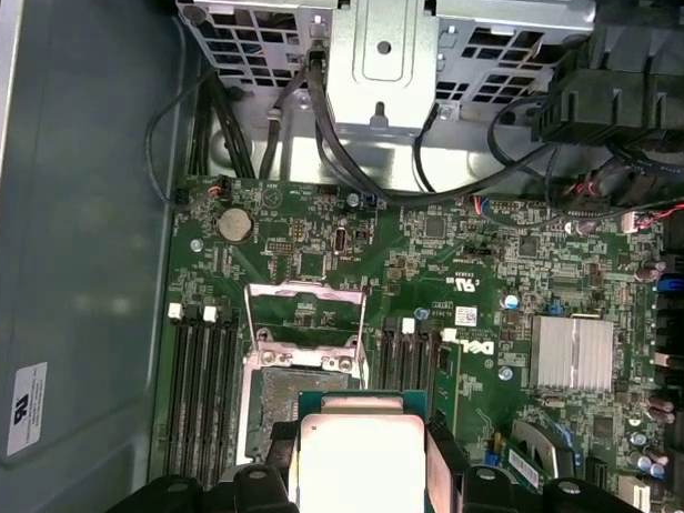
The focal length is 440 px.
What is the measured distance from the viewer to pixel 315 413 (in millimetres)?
148

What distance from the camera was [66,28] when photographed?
155 mm

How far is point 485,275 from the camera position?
27.1 cm

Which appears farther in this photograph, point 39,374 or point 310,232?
point 310,232

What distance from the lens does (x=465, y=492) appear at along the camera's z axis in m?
0.099

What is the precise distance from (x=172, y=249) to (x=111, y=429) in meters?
0.106

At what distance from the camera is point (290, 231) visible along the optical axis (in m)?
0.273

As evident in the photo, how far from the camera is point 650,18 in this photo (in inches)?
7.89

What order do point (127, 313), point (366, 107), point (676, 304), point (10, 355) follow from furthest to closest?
point (676, 304) > point (127, 313) > point (366, 107) > point (10, 355)

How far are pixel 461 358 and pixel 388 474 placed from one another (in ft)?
0.436

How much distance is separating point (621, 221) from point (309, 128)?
20.7cm

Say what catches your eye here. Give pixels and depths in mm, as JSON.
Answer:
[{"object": "finned silver heatsink", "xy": [572, 352], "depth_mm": 259}, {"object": "cpu cover", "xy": [305, 287], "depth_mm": 218}]

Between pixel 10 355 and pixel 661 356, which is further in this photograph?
pixel 661 356

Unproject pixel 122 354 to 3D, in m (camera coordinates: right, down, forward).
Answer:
(-0.114, 0.051, 0.225)

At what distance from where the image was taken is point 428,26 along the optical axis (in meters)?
0.197

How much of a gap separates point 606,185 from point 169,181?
0.896ft

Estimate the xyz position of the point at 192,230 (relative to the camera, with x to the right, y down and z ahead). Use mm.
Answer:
(-93, -16, 272)

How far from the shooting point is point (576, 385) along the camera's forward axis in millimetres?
256
